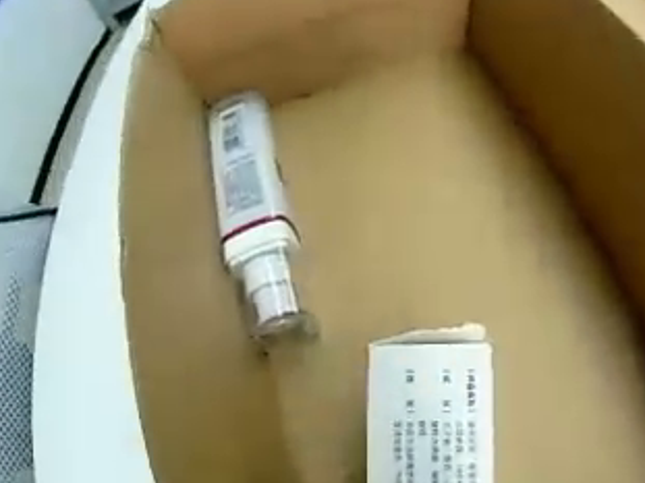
Tell me the distance from the camera to the bottle at (249, 212). (in cm) No need to be exact.
17 cm
Work out how far the surface at (484, 125) is from the camera's viewpoint. (in cm) No need to be exact.
20 cm
How far away from the viewer does the surface at (569, 461) sit? (in cm) No need to be exact.
12 cm
Taking depth into account, what's the distance between the bottle at (249, 212) and the surface at (198, 475)? (in cm) No need to be exact.
10 cm
how far away is the surface at (446, 36) from the surface at (484, 125)
(in cm) No need to be exact.
6 cm
The surface at (486, 226) vs the surface at (198, 475): how much deeper into the scene is the first? (in cm) No need to be exact.
8 cm
